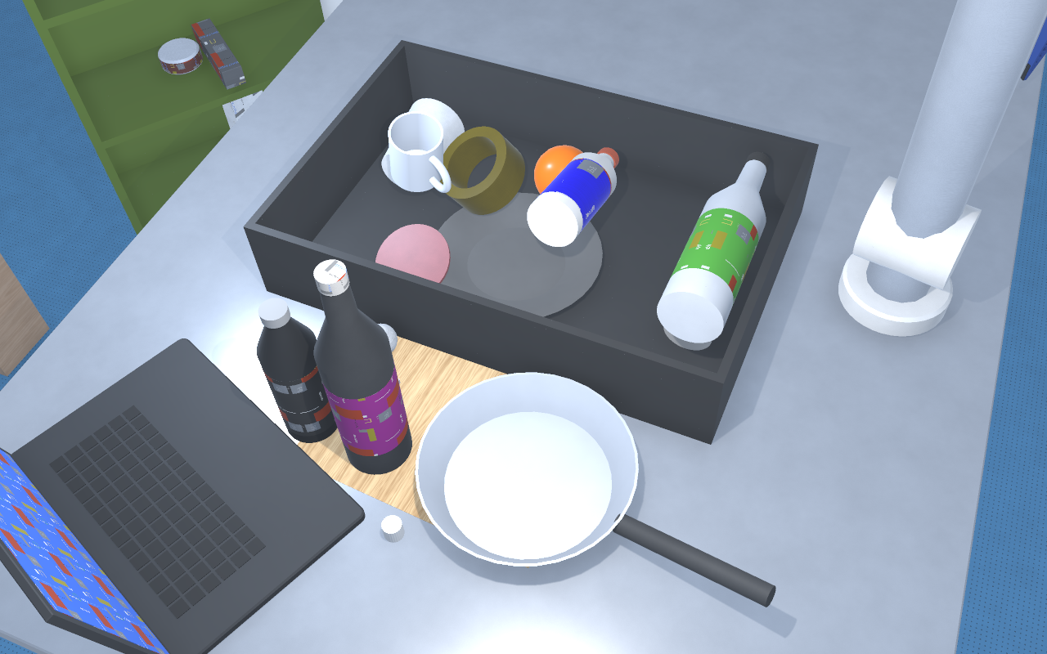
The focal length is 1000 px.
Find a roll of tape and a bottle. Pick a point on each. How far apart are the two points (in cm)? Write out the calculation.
Roll of tape: at (497, 181), depth: about 128.0 cm
Bottle: at (573, 197), depth: about 117.4 cm
Gap across the image: about 9.8 cm
Depth gap = 128.0 - 117.4 = 10.6 cm
Total distance = sqrt(gap across the image^2 + depth gap^2) = sqrt(9.8^2 + 10.6^2) = 14.4 cm
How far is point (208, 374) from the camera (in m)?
1.211
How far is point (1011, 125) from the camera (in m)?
1.451
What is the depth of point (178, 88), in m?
2.054
